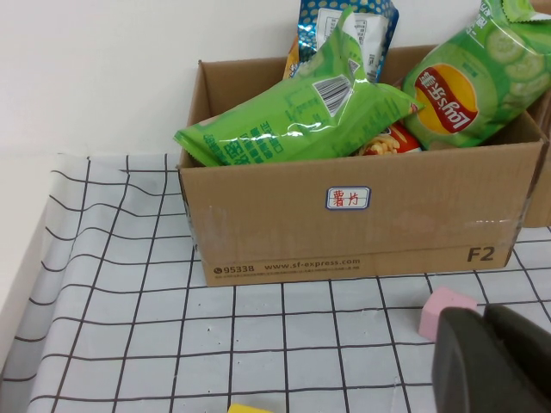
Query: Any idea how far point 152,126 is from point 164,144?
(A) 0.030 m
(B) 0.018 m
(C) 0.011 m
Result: A
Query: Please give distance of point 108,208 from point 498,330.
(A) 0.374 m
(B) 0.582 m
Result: B
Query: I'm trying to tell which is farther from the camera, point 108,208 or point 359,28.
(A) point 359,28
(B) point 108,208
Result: B
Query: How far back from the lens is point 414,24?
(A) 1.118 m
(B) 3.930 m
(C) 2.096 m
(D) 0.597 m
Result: D
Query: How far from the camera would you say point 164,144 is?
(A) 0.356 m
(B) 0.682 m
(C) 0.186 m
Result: B
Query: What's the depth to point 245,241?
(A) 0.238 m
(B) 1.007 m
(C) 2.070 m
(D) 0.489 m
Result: D
